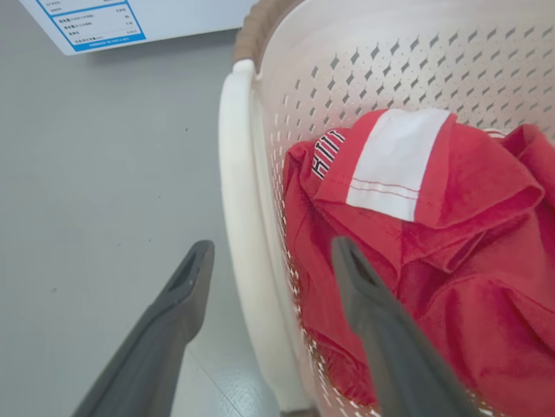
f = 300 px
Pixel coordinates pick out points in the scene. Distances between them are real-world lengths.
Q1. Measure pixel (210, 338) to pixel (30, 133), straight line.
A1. Close to 241 millimeters.

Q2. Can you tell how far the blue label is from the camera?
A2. Roughly 232 millimeters from the viewpoint.

